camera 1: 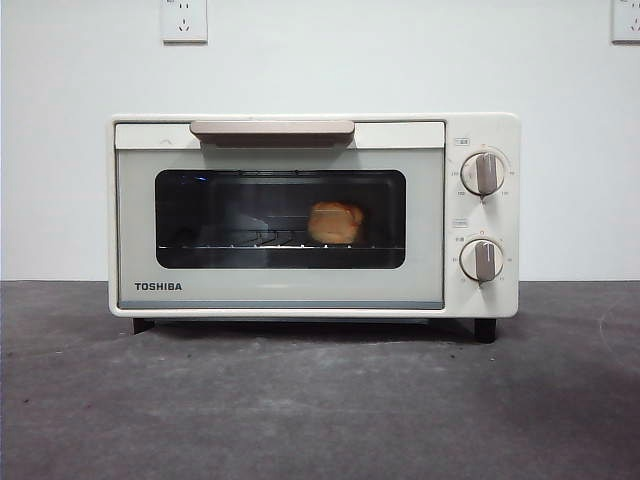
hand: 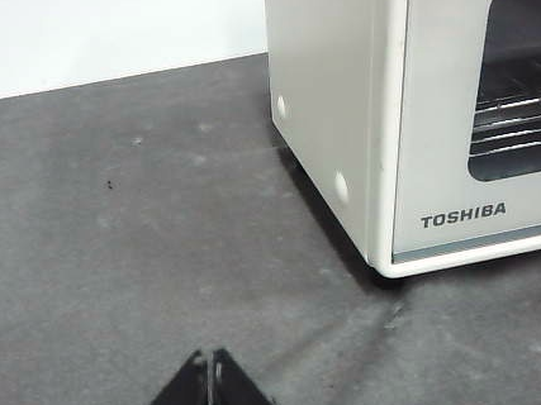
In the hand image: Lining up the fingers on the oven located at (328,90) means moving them 6 cm right and 3 cm up.
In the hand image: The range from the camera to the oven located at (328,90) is 30 cm.
